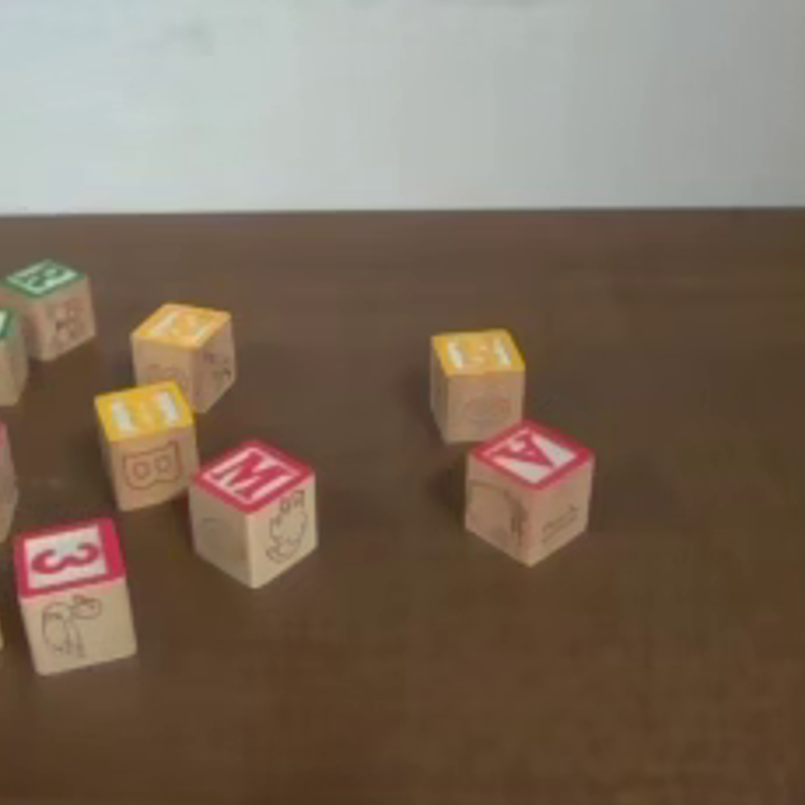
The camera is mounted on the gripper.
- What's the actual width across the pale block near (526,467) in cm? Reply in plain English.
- I'd say 3.9 cm.
